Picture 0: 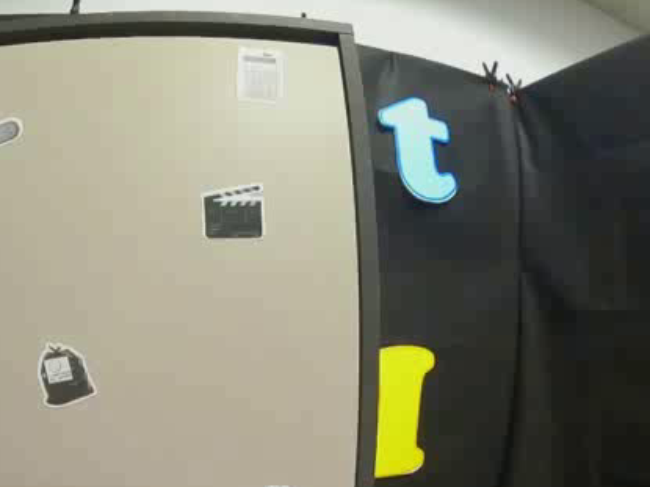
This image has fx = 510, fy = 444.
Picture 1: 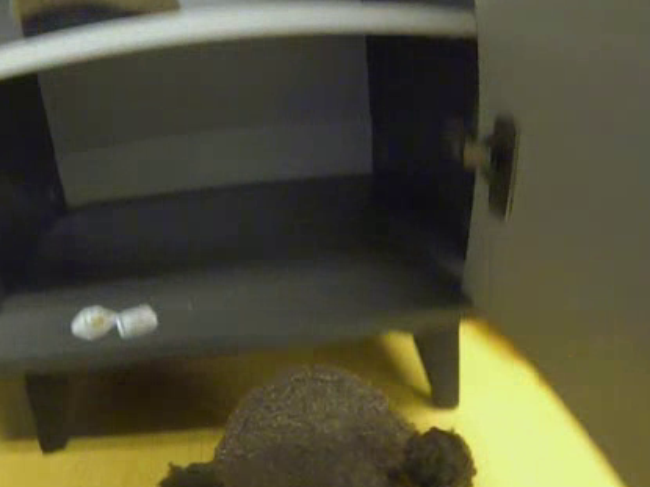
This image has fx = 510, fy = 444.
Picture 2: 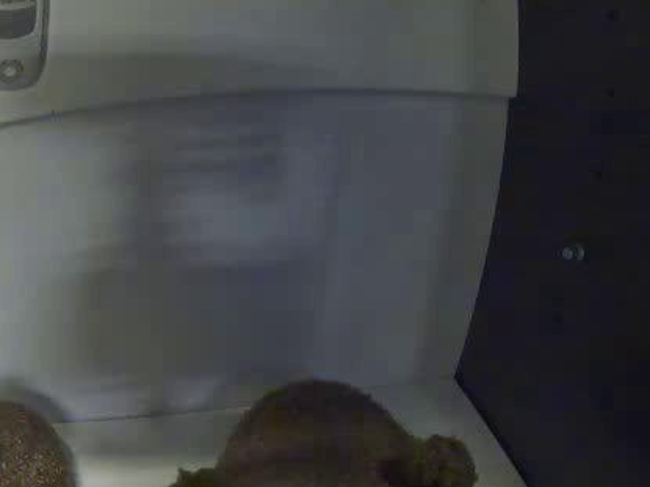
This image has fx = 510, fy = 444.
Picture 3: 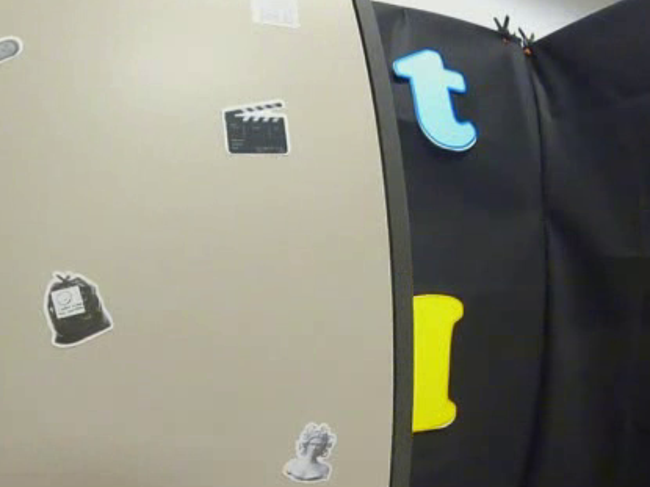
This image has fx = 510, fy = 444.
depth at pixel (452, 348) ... 108cm
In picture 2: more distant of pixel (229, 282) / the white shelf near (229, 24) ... pixel (229, 282)
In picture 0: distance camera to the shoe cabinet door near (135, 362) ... 35cm
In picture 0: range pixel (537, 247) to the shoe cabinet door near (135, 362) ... 111cm
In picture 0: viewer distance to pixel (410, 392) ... 111cm
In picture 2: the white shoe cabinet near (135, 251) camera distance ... 18cm
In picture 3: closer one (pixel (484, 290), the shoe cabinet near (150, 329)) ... the shoe cabinet near (150, 329)
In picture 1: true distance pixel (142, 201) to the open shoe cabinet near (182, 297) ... 25cm
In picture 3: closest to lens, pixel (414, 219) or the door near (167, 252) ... the door near (167, 252)
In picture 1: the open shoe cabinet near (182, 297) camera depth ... 34cm
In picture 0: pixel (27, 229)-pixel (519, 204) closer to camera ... pixel (27, 229)
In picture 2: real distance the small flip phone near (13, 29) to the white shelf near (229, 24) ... 7cm
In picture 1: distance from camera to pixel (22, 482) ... 30cm
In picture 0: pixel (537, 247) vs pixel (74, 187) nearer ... pixel (74, 187)
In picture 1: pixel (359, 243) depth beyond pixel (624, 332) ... 23cm
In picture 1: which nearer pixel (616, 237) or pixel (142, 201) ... pixel (616, 237)
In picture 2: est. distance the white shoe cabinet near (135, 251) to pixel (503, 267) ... 15cm
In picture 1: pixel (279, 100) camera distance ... 56cm
